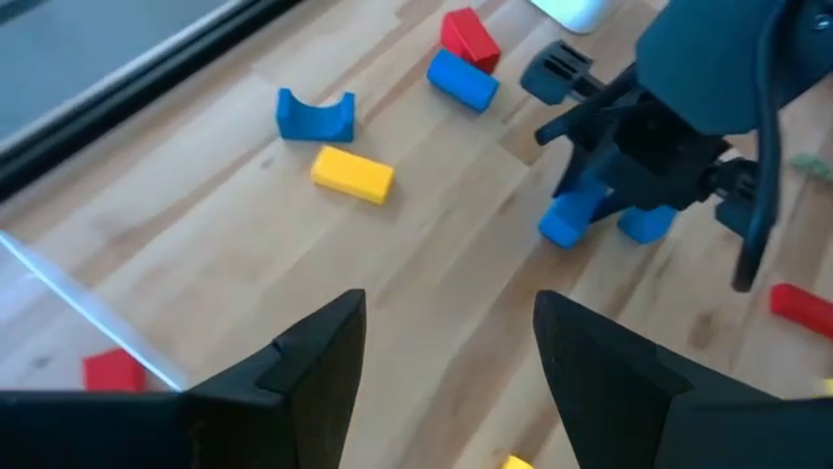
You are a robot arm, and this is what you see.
(1) In this picture, how far from the camera is the red bar block near 797,305? (Unit: centimeters)
Solution: 35.7 cm.
(2) how much left or right till im lined up with the yellow block near 345,171
(Unit: centimeters)
Solution: 7.0 cm to the left.
(3) In which lateral direction, left or right, does the red bar block near 797,305 sit relative to the gripper?
Solution: Right.
(4) How far ahead of the fingertips, in the direction they point, is the yellow block near 345,171? (Unit: centimeters)
Solution: 23.9 cm.
